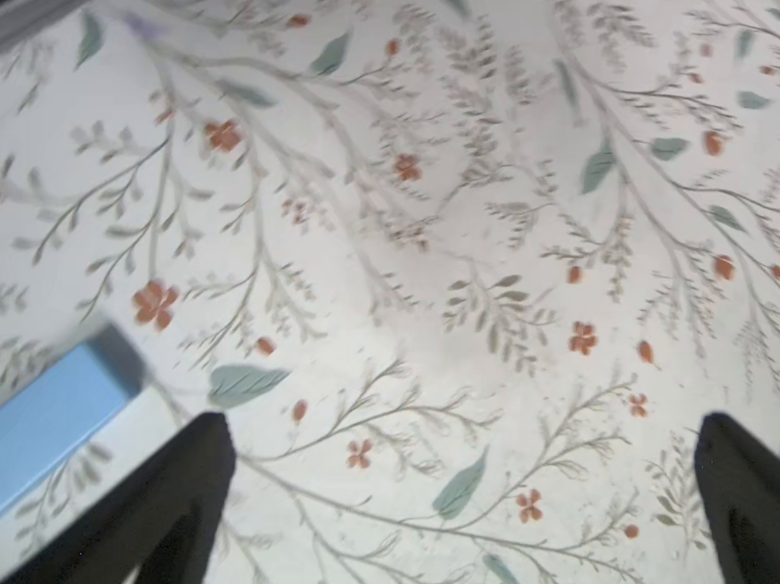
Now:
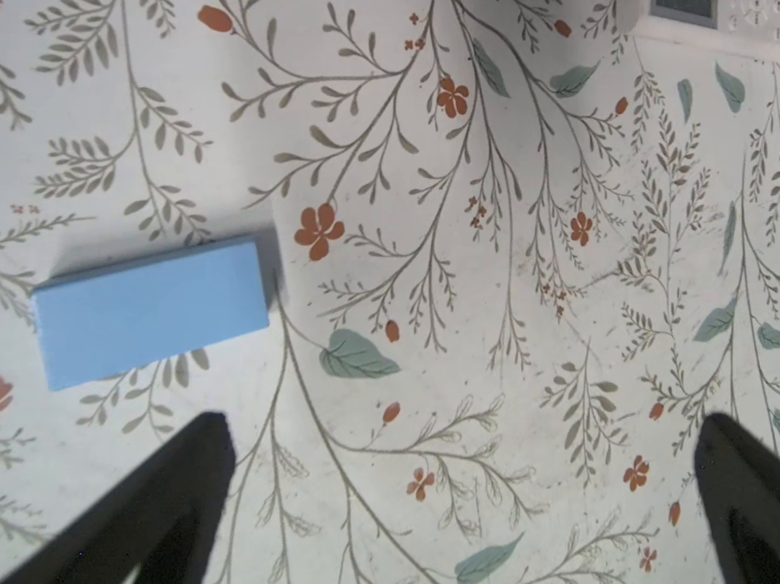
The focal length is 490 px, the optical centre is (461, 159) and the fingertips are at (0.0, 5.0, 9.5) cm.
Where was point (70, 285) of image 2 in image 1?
out of view
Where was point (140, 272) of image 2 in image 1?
out of view
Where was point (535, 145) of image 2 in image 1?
[323, 127]
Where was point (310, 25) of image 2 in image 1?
[65, 155]
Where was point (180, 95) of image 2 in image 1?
out of view
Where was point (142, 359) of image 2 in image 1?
[29, 477]
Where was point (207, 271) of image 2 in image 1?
[50, 386]
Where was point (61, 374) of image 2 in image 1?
out of view
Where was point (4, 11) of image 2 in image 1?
out of view
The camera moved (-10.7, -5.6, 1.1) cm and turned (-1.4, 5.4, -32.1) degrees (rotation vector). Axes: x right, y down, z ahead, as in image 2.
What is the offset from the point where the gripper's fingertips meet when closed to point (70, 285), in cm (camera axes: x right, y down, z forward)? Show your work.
Match in image 1: out of view, so can't triangulate
Depth by eye ≈ 14.1 cm
Right of the camera ≈ -11.3 cm
Down from the camera ≈ 3.4 cm
Offset = (right, down, depth) − fingertips = (-11.3, 3.4, 14.1) − (0.0, 5.0, 9.5) = (-11.3, -1.6, 4.6) cm
Between the fingers? no
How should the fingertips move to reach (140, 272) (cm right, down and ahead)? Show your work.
Match in image 1: out of view, so can't triangulate
Depth by eye ≈ 14.8 cm
Right of the camera ≈ -9.7 cm
Down from the camera ≈ 3.2 cm
Offset = (right, down, depth) − fingertips = (-9.7, 3.2, 14.8) − (0.0, 5.0, 9.5) = (-9.7, -1.8, 5.3) cm
Between the fingers? no
